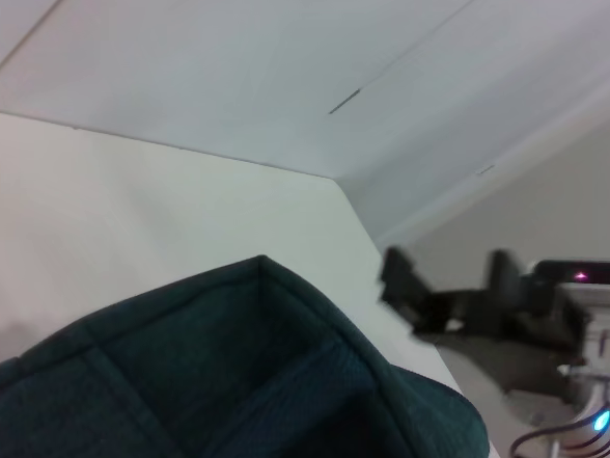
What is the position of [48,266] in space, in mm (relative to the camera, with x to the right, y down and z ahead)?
(-165, 24, 405)

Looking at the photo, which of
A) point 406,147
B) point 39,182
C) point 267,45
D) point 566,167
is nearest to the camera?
point 39,182

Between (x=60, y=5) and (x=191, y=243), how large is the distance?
0.757 ft

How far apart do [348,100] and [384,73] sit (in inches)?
1.91

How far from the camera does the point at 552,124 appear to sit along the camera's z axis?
48.14 inches

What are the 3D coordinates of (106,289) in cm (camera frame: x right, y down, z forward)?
(-13.7, 4.2, 43.7)

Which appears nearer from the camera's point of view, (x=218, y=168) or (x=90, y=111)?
(x=90, y=111)

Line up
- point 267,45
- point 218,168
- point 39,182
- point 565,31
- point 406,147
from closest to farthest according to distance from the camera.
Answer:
point 39,182, point 267,45, point 218,168, point 565,31, point 406,147

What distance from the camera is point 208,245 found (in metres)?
0.57

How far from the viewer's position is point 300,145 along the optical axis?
751 mm

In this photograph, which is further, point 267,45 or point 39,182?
point 267,45

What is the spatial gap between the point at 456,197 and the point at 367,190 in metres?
0.44

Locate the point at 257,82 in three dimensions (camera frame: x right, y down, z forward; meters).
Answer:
(-0.042, -0.131, 0.566)

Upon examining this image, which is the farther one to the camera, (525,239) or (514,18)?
(525,239)

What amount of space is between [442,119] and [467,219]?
708 millimetres

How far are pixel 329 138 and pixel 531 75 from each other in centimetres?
33.1

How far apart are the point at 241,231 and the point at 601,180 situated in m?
1.11

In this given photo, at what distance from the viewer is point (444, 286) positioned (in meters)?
1.61

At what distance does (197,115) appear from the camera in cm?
57.3

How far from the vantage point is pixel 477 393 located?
5.120 ft

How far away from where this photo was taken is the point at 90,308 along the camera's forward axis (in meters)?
0.42

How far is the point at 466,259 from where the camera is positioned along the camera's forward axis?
1.58 meters

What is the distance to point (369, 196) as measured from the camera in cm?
110.6
